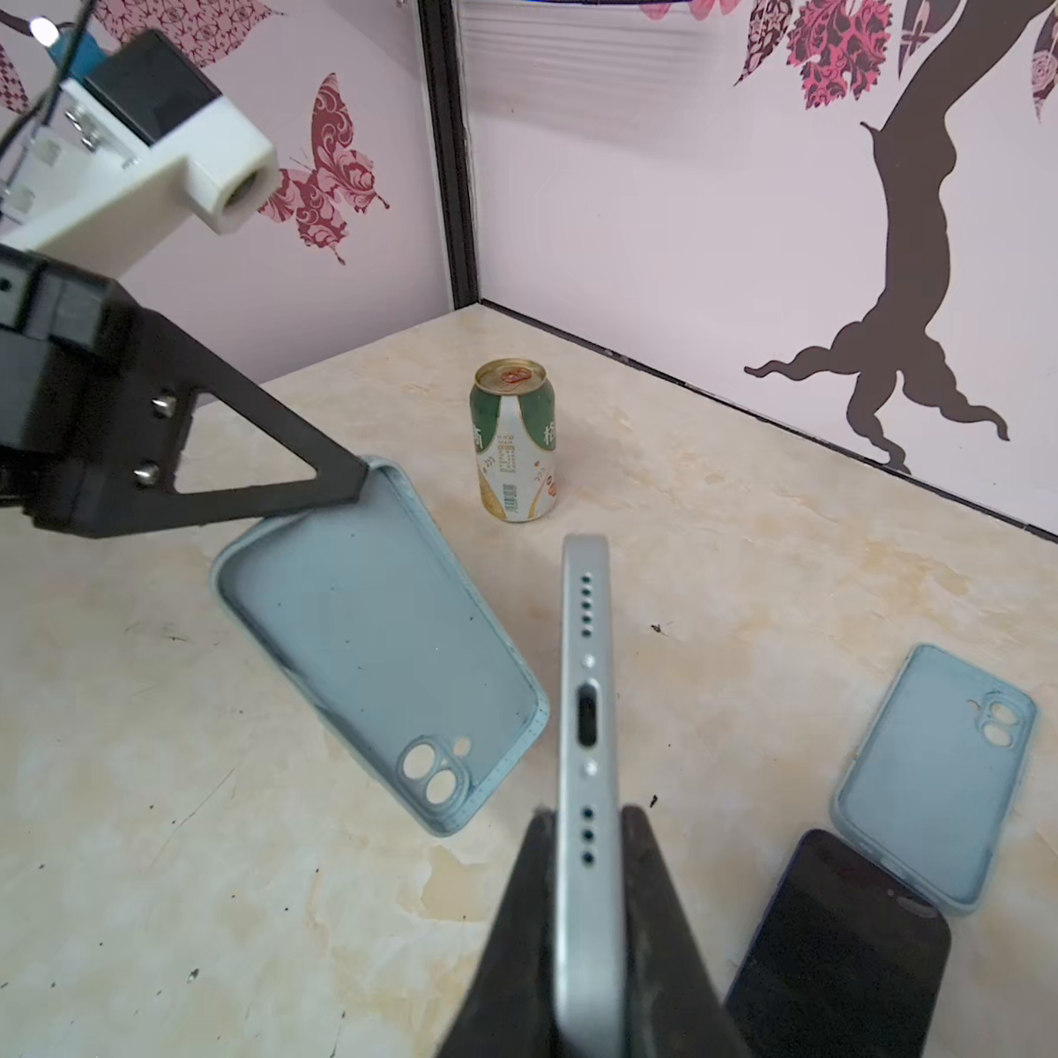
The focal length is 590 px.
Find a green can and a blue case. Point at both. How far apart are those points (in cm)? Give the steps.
Green can: pixel (515, 391), depth ≈ 43.3 cm
Blue case: pixel (920, 806), depth ≈ 32.5 cm
Gap across the image ≈ 33.2 cm
Depth gap = 43.3 - 32.5 = 10.8 cm
Straight-line distance = √(gap across the image² + depth gap²) = √(33.2² + 10.8²) = 34.9 cm
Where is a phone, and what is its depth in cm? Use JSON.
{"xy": [838, 982], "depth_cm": 26.0}
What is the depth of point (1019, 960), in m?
0.274
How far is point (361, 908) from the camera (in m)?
0.287
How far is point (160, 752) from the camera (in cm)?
34.4
